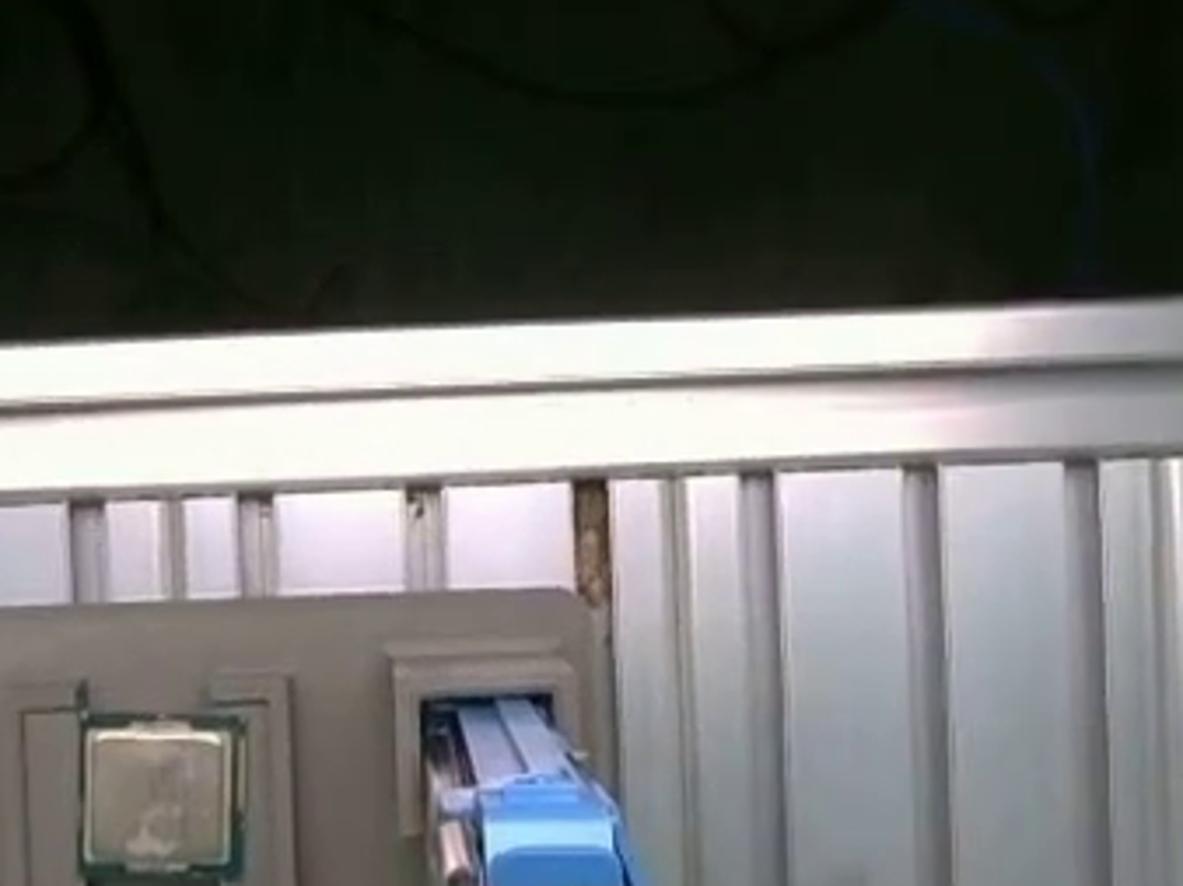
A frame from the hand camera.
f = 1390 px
<question>Does the processor chip at (159, 814) fit in 0.02 meters of space side to side? Answer yes or no.</question>
<answer>no</answer>
<question>What's the distance from my viewpoint to the processor chip at (159, 814) in m? Digits only.</question>
<answer>0.305</answer>
